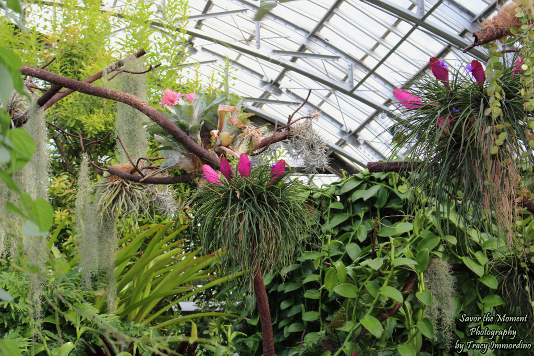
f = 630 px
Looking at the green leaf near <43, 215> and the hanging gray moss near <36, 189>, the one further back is the hanging gray moss.
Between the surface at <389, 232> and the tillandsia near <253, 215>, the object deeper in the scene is the surface at <389, 232>.
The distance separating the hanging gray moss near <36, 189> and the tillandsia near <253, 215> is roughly 76 centimetres.
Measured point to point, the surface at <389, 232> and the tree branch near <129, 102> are 121 centimetres apart.
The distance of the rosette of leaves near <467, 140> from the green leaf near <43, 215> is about 148 centimetres.
